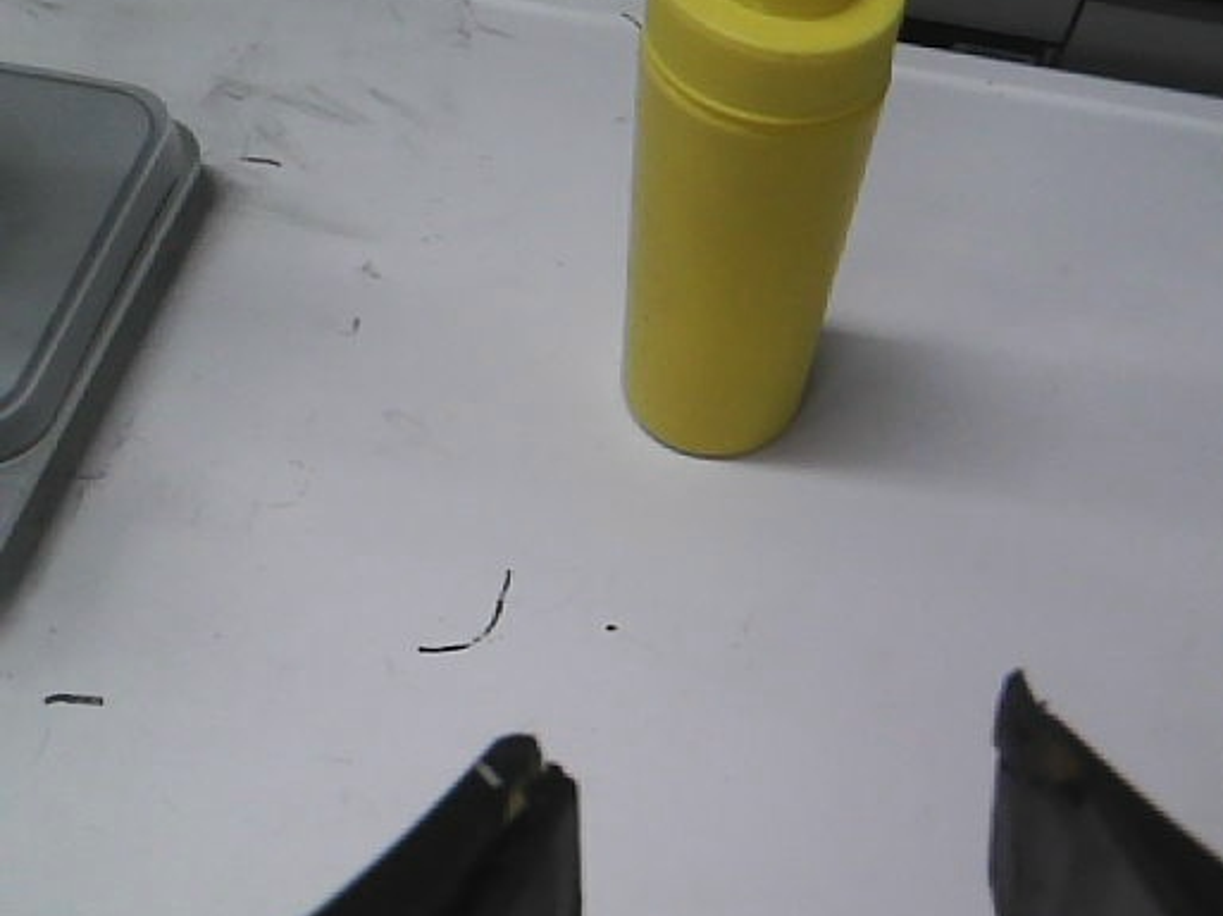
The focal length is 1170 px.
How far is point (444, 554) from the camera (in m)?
0.361
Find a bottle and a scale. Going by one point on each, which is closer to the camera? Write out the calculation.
Bottle: at (766, 39), depth ≈ 25.9 cm
Scale: at (98, 165), depth ≈ 37.5 cm
Depths: 25.9 < 37.5
Answer: bottle
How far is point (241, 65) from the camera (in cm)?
46.1
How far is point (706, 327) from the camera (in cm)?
33.7
